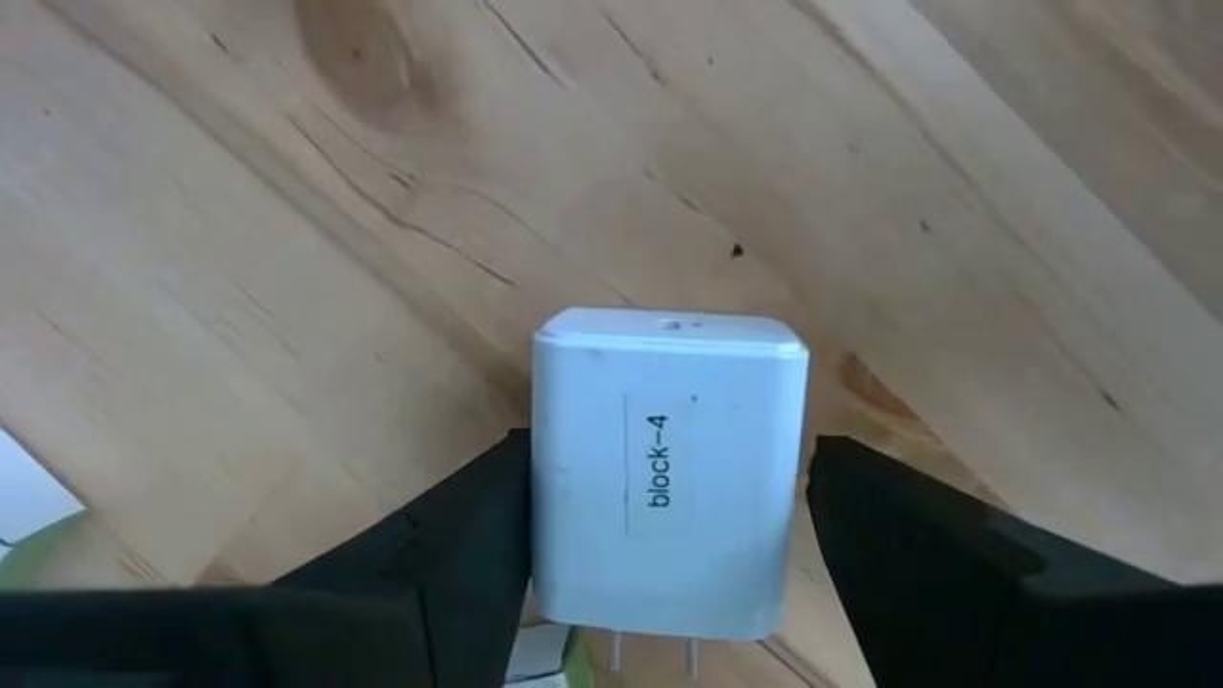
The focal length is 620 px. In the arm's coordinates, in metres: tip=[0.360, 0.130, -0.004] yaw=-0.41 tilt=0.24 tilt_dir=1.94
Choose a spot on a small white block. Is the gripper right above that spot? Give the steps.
Small white block: at (667, 476)
Going straight down, the gripper lands at: (685, 449)
Error right in the picture ≈ -0.001 m
Error up in the picture ≈ 0.005 m (measured parallel to the ground, though from here the point appears below the landing spot)
Picture right, in the arm's axes = (cos(yaw), sin(yaw)) = (cos(-0.41), sin(-0.41)) = (0.917, -0.399)
Picture up, in the arm's axes = (-sin(yaw), cos(yaw)) = (0.399, 0.917)
Move = error right * picture right + error up * picture up = -0.001 * (0.917, -0.399) + 0.005 * (0.399, 0.917) = (0.001, 0.005) m
Target = tip + move = (0.360, 0.130) + (0.001, 0.005) = (0.361, 0.135) m
Length of the move = sqrt(0.001^2 + 0.005^2) = 0.005 m
Lined up (within 0.02 m)? 0.005 < 0.02, so yes
